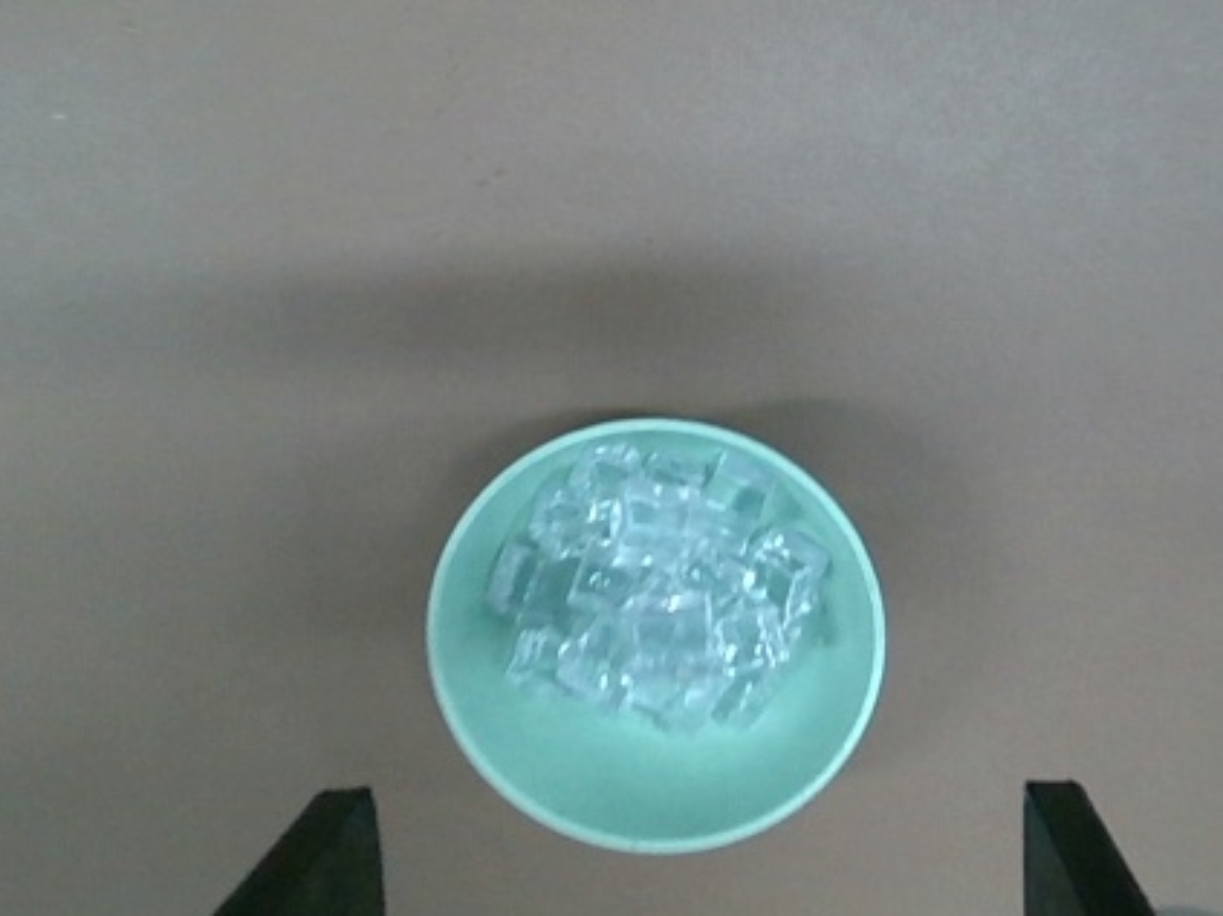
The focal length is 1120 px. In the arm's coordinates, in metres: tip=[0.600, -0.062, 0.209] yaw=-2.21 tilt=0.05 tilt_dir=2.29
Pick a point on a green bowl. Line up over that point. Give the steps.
Green bowl: pixel (617, 784)
Where the gripper would land: (740, 497)
Error right in the picture ≈ -0.041 m
Error up in the picture ≈ -0.093 m
Picture right, in the arm's axes = (cos(yaw), sin(yaw)) = (cos(-2.21), sin(-2.21)) = (-0.597, -0.803)
Picture up, in the arm's axes = (-sin(yaw), cos(yaw)) = (0.803, -0.597)
Move = error right × picture right + error up × picture up = -0.041 × (-0.597, -0.803) + (-0.093) × (0.803, -0.597) = (-0.050, 0.088) m
Goal = tip + move = (0.600, -0.062) + (-0.050, 0.088) = (0.550, 0.026) m
Length of the move = √((-0.050)² + 0.088²) = 0.101 m
Lined up already (within 0.02 m)? 0.101 ≥ 0.02, so no
